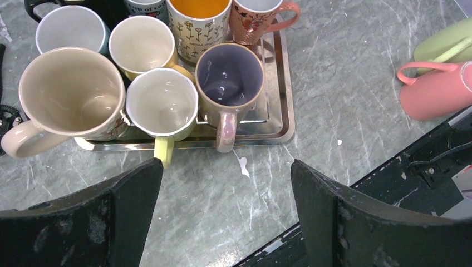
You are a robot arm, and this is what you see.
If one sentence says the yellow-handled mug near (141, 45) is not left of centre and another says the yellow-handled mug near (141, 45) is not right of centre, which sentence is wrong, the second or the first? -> The first.
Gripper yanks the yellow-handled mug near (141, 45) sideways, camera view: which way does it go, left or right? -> Right.
